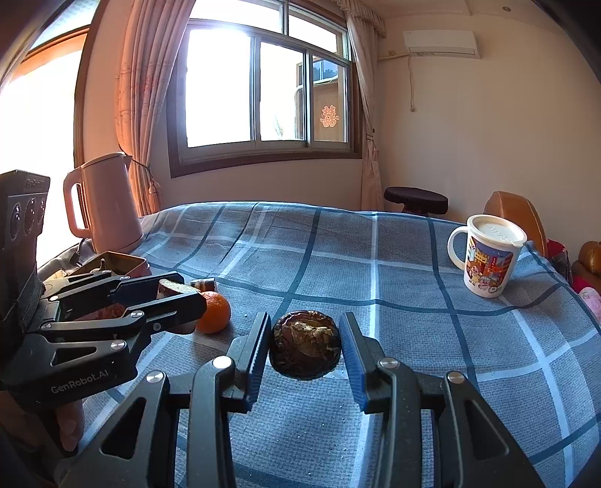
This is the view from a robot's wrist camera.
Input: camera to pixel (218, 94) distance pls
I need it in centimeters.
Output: 111.6
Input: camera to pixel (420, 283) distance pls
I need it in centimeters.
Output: 29.8
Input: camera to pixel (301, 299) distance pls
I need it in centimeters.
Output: 27.6
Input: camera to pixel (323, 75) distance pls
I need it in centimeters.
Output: 163.4
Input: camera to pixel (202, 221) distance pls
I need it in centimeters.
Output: 45.1
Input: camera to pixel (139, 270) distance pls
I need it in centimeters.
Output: 25.5
